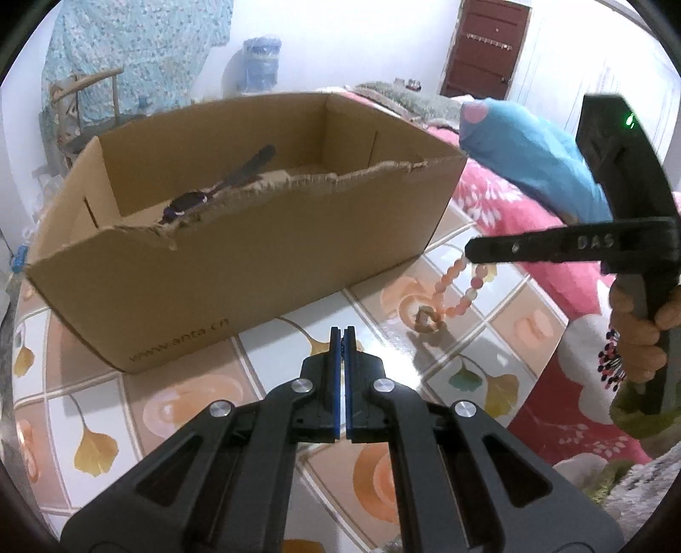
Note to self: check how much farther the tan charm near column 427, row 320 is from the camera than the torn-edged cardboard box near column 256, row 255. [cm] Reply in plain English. Just about 7.7 cm.
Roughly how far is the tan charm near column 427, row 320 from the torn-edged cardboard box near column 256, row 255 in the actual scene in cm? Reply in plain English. About 14.6 cm.
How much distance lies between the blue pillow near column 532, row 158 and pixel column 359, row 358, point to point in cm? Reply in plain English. ~51.9 cm
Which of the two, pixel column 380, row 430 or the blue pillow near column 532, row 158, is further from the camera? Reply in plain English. That's the blue pillow near column 532, row 158.
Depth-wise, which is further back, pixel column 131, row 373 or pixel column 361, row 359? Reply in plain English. Pixel column 131, row 373 sits farther back.
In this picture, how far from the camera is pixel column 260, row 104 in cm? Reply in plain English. The camera is 25.2 cm from pixel column 260, row 104.
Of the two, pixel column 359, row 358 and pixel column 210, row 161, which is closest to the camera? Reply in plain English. Looks like pixel column 359, row 358.
